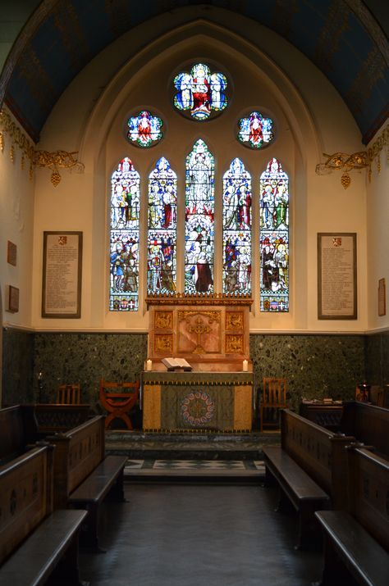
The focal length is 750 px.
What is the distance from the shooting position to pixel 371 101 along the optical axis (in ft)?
45.4

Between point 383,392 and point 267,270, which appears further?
point 267,270

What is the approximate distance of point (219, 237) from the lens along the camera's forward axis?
1543 centimetres

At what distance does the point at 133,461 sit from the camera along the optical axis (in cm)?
1086

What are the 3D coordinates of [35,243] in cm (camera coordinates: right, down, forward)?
(-312, -98, 1484)

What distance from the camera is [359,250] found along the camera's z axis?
48.9 ft

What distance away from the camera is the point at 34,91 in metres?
13.9

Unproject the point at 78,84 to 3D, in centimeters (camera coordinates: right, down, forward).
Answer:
(-234, -420, 1521)

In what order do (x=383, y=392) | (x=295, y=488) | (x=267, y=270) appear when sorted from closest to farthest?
(x=295, y=488) < (x=383, y=392) < (x=267, y=270)

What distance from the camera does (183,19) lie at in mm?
15203

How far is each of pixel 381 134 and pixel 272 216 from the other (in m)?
2.82

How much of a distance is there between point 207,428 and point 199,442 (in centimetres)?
46

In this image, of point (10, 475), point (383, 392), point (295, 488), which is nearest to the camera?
point (10, 475)

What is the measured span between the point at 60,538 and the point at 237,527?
8.76ft

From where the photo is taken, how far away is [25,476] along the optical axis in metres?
4.77

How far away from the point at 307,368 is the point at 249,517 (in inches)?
296

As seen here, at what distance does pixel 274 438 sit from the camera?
12.7m

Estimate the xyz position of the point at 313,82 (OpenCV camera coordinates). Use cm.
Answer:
(240, -424, 1518)

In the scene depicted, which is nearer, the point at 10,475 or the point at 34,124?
the point at 10,475

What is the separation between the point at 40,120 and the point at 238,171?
4112mm

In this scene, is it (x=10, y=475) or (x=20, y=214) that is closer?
(x=10, y=475)

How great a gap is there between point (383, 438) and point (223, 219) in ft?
27.1

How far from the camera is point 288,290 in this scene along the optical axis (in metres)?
15.3
